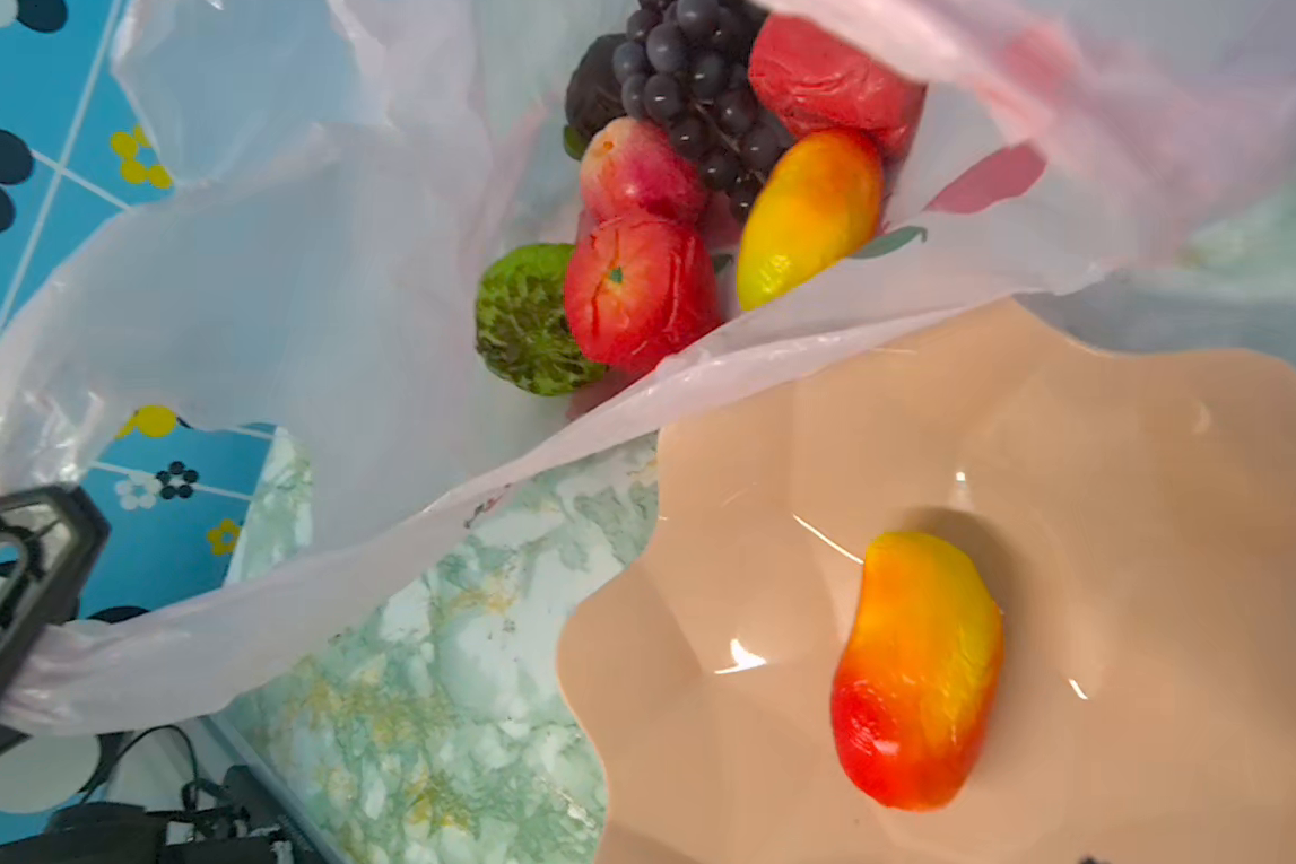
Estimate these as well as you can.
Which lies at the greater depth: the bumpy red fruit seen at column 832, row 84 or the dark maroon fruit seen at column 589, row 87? the dark maroon fruit
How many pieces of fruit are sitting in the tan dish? Just one
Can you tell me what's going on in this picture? An open plastic bag holds an assortment of fruit, some of it artificial-looking, next to a wavy-edged tan dish with a single red and yellow fruit in it, on a green marbled surface.
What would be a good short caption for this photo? Colorful fruit in bag and dish
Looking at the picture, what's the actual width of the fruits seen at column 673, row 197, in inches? 2.0 in
